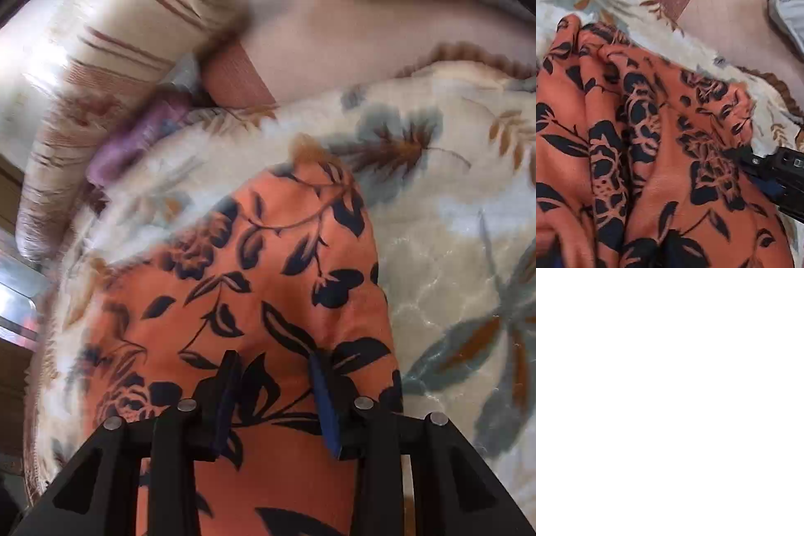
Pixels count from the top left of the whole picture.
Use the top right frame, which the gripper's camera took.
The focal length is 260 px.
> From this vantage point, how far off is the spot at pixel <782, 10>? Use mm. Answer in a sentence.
In camera coordinates, the spot at pixel <782, 10> has a depth of 439 millimeters.
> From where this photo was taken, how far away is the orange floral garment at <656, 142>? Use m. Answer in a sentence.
The depth of the orange floral garment at <656, 142> is 0.141 meters.
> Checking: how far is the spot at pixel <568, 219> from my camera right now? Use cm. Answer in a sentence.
Looking through the camera, the spot at pixel <568, 219> is about 10.5 centimeters away.
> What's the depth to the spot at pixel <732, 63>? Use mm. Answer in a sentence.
The estimated depth of the spot at pixel <732, 63> from the camera is 560 millimeters.
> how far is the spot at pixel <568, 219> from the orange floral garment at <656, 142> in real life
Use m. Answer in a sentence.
Measured point to point, the orange floral garment at <656, 142> and the spot at pixel <568, 219> are 0.062 meters apart.
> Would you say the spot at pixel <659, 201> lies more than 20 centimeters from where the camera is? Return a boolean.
false
